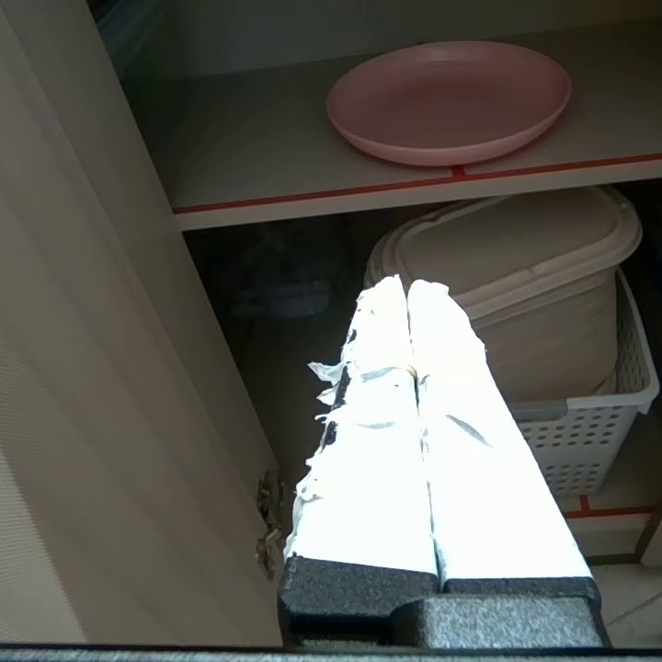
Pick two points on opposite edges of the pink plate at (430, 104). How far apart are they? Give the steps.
True size ~ 19.6 cm
Opposite edges: (327, 111), (569, 95)
Size in the image = sqrt((569 - 327)**2 + (111 - 95)**2) = 243 px
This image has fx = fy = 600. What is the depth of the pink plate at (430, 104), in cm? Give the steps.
Distance = focal length * true size / size in the image = 600 * 19.6 / 243 = 48.4 cm
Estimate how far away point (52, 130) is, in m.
0.292
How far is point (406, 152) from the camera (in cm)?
44.4
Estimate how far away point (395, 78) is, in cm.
56.1
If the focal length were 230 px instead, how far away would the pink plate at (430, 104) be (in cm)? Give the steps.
Distance = focal length * true size / size in the image = 230 * 19.6 / 243 = 18.6 cm
